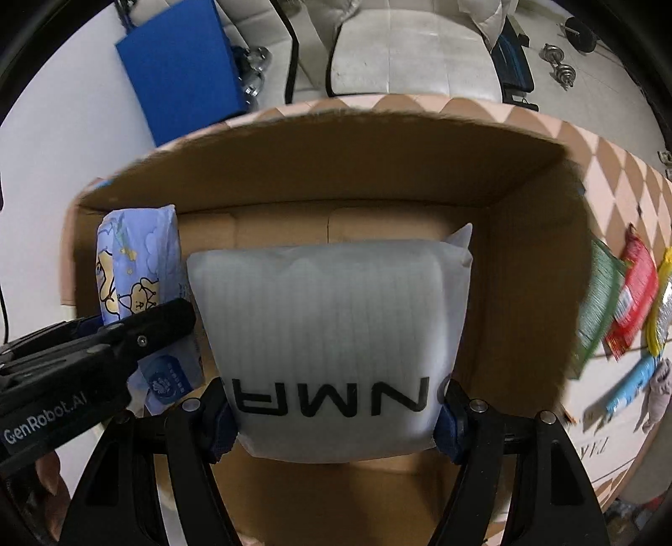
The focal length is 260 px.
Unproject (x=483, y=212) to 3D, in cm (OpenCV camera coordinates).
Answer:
(8.7, -4.3, 13.0)

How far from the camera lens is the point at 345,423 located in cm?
7.6

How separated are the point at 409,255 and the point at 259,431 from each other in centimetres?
7.8

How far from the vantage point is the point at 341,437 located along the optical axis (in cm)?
7.8

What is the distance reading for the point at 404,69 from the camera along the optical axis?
395mm

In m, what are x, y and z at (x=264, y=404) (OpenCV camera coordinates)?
(-0.023, 0.039, 0.076)

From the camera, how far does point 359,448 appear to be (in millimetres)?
79

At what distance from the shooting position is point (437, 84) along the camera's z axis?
0.384 metres

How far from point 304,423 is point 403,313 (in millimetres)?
48

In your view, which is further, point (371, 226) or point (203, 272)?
point (371, 226)

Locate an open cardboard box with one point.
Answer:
(524, 261)

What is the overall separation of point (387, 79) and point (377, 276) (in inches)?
21.83

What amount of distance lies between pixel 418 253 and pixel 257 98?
626mm

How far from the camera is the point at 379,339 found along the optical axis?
7.1cm

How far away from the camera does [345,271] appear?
7.0 cm

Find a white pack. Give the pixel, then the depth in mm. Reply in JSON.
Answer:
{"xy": [331, 331], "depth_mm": 71}

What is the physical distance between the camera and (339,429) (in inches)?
3.01

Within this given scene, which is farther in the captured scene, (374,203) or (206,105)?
(206,105)
